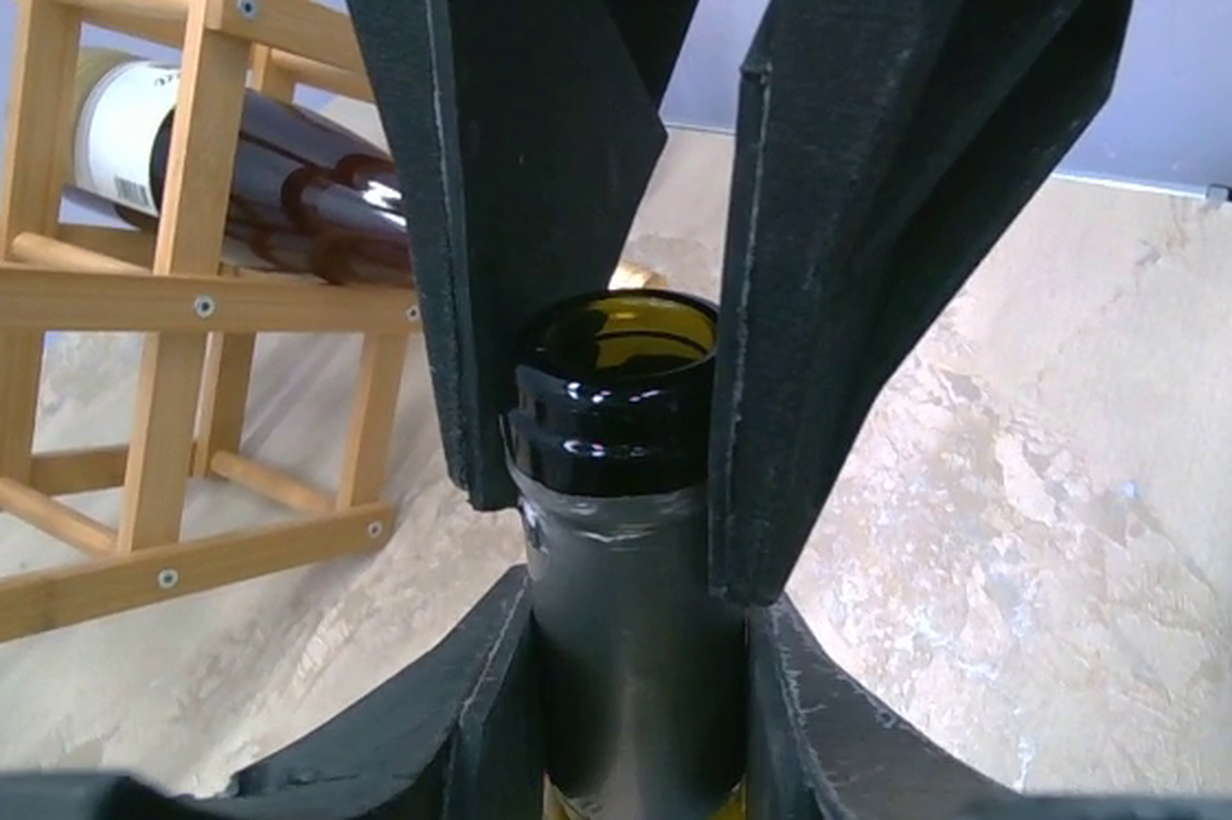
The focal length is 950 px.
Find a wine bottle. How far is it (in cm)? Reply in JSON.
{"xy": [617, 459], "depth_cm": 9.6}
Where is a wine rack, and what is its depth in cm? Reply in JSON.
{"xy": [93, 288], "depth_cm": 30.1}
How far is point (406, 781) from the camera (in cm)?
7.0
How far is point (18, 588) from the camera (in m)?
0.308
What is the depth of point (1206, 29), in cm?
49.9
